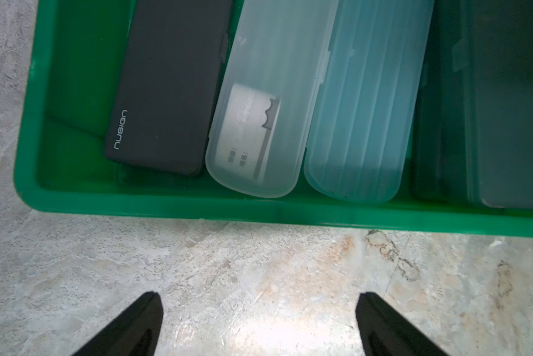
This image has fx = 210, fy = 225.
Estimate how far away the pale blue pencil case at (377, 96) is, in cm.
16.8
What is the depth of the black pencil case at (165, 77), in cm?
14.9
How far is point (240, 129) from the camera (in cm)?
15.9
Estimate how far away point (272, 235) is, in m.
0.175
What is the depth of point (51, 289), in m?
0.164
